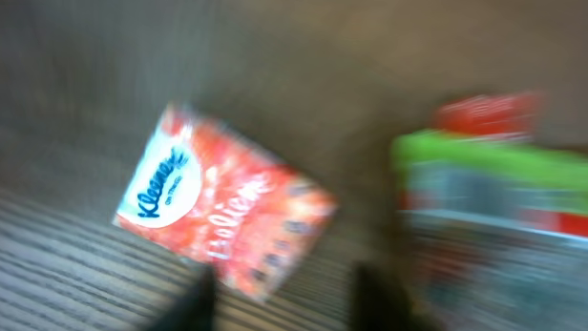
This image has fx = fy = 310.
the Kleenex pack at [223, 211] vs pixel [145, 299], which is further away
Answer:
pixel [145, 299]
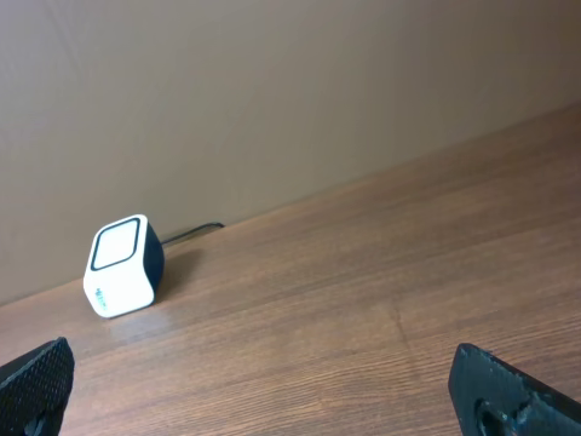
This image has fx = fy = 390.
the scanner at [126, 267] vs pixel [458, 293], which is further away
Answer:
scanner at [126, 267]
